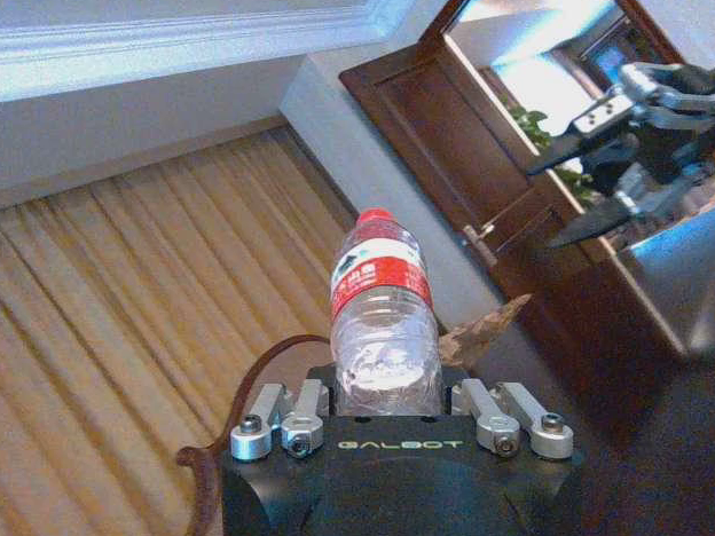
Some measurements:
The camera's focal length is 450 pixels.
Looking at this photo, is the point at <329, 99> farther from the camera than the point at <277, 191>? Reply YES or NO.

NO.

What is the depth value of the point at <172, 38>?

Around 1.9 m.

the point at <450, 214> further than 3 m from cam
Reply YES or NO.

NO.

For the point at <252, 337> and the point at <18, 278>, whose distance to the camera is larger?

The point at <252, 337>.

